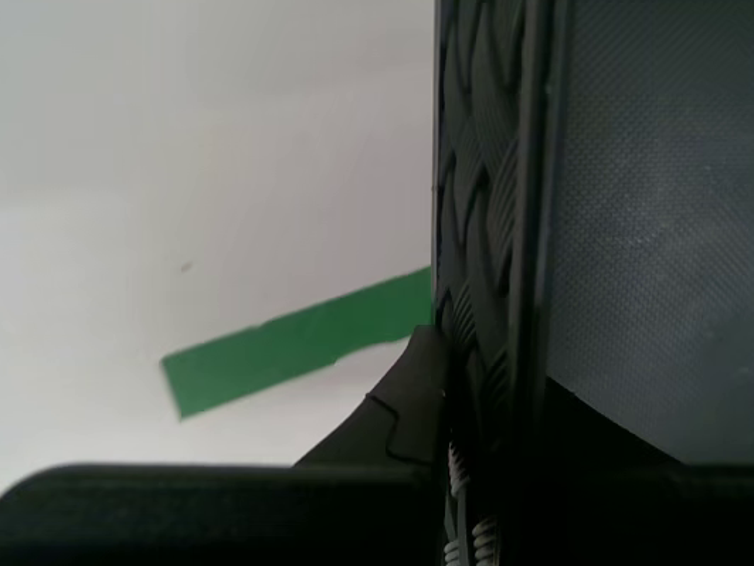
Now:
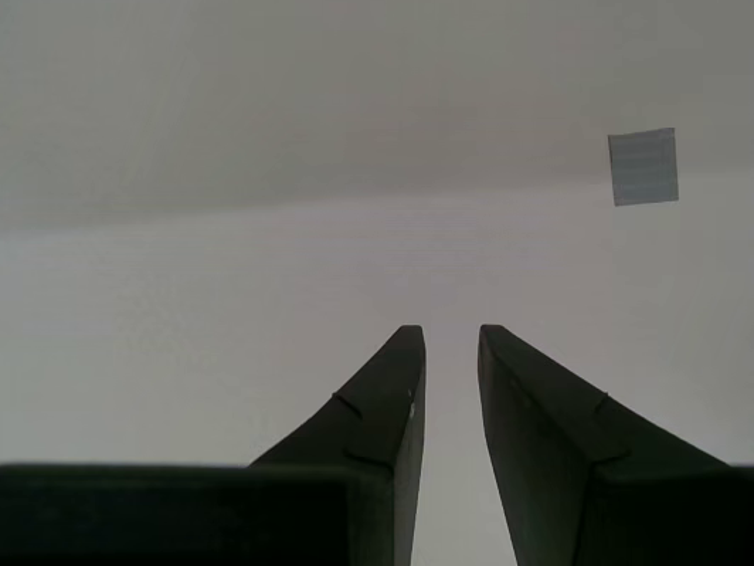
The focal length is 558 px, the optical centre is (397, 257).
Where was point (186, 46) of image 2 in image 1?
out of view
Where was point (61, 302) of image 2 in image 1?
out of view
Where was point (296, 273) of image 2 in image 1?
out of view
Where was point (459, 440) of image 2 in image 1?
out of view
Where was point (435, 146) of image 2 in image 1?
out of view
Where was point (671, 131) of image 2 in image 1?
out of view
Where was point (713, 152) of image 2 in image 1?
out of view
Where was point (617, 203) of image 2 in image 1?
out of view
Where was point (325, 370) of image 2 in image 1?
out of view
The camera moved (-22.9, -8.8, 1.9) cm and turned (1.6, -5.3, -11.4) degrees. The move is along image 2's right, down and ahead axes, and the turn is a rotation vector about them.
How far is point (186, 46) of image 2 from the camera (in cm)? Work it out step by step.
In image 1: out of view, so can't triangulate
Depth by eye ~ 15.4 cm
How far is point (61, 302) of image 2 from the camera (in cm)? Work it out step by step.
In image 1: out of view, so can't triangulate
Depth by eye ~ 15.6 cm
